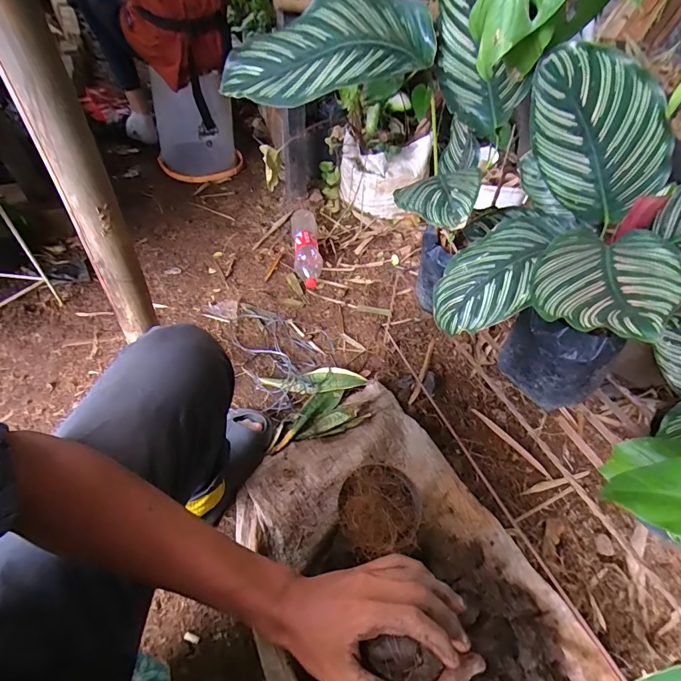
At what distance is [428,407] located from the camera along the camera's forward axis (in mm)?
959

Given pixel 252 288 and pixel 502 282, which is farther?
pixel 252 288

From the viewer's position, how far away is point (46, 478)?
0.968 feet

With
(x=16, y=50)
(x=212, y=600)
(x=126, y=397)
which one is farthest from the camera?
(x=16, y=50)

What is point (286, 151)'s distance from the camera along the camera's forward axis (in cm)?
142.0

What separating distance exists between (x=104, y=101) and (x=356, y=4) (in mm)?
1885

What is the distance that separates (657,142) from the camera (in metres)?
0.410

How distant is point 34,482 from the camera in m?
0.291

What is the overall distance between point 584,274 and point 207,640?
0.772m

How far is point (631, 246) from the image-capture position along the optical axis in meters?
0.395

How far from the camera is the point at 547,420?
96.6 cm

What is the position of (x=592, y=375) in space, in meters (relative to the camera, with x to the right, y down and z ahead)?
(0.379, 0.053, 0.589)

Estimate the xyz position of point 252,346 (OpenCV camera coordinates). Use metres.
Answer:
(-0.240, 0.015, 1.064)

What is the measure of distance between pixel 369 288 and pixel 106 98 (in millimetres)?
1698

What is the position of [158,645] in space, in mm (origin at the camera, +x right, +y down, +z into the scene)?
(-295, 495, 635)

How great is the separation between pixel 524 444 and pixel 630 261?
0.648 meters

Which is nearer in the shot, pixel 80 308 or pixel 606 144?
pixel 606 144

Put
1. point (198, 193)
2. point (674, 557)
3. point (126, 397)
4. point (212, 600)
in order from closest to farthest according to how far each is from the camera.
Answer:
1. point (212, 600)
2. point (126, 397)
3. point (674, 557)
4. point (198, 193)

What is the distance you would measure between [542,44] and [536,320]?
335 mm

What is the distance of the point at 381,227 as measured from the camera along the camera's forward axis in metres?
1.460

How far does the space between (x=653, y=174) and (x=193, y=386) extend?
53.5cm

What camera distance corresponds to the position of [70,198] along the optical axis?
0.523m

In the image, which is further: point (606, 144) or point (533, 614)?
point (533, 614)
